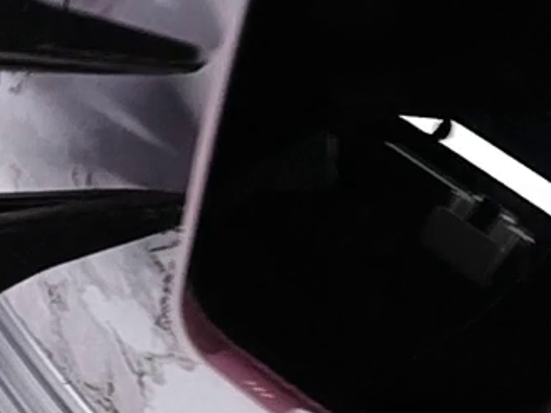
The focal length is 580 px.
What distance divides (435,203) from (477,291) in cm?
1.6

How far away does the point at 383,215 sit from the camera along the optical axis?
95 millimetres

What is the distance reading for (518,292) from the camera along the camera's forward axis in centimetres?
8.5

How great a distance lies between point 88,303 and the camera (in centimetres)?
15.4

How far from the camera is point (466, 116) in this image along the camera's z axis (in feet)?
0.278

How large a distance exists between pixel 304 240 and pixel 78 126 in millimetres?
75

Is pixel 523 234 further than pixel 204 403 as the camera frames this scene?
No

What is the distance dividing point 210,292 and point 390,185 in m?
0.047

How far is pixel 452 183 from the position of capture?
0.088 m

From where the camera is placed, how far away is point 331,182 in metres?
0.100

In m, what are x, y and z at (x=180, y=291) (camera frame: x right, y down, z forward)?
(-0.021, 0.019, 0.125)

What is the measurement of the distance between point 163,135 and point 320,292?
0.167 ft

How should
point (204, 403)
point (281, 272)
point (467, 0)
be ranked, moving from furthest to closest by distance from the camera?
point (204, 403) > point (281, 272) > point (467, 0)

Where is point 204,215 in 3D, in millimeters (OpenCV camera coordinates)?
(-15, 2, 119)

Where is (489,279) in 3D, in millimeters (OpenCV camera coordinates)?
(34, 12, 87)

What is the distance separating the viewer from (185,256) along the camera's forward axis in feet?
0.403

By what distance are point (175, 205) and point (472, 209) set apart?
0.179 feet

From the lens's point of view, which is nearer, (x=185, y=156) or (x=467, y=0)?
(x=467, y=0)

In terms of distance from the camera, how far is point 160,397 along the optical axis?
0.144m

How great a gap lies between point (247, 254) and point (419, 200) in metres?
0.038

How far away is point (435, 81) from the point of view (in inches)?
3.39

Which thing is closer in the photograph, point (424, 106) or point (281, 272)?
point (424, 106)

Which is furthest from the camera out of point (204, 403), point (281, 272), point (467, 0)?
point (204, 403)
